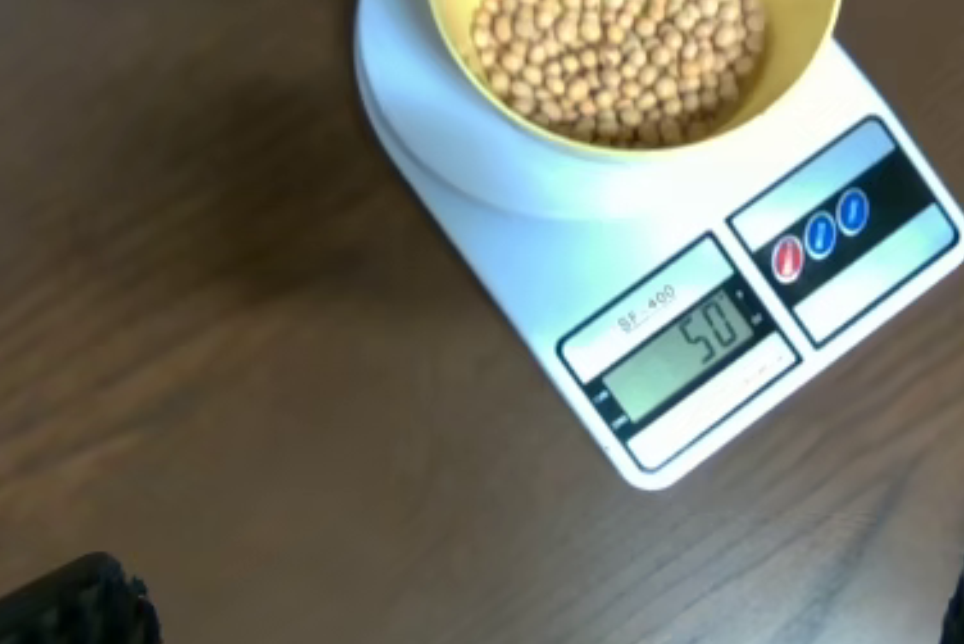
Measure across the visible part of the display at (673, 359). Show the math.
Actual size ≈ 5.1 cm
Edge pixels: (619, 400), (738, 311)
Size in pixels = √((738 − 619)² + (400 − 311)²) = 149 px
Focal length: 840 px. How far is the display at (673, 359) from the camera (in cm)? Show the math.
Depth = focal length × actual size / size in pixels = 840 × 5.1 / 149 = 28.8 cm
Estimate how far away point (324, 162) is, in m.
0.311
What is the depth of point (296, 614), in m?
0.288
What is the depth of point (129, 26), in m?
0.318
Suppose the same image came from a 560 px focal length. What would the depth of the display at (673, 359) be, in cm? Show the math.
Depth = focal length × actual size / size in pixels = 560 × 5.1 / 149 = 19.2 cm
